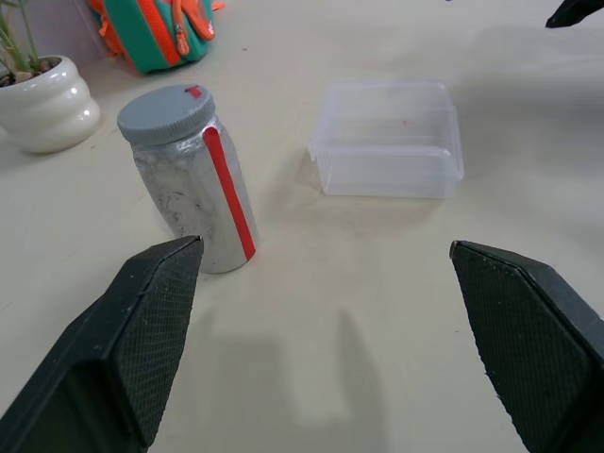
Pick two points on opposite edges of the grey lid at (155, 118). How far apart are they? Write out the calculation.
Actual span ≈ 4.5 cm
Edges: (120, 130), (213, 99)
Span in pixels = sqrt((213 - 120)^2 + (130 - 99)^2) = 98 px
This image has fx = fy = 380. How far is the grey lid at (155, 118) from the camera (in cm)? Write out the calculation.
Depth = focal length * actual span / span in pixels = 380 * 4.5 / 98 = 17.4 cm
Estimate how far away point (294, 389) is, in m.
0.182
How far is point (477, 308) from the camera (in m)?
0.090
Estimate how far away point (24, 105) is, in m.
0.377
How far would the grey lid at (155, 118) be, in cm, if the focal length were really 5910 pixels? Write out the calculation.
Depth = focal length * actual span / span in pixels = 5910 * 4.5 / 98 = 271.4 cm
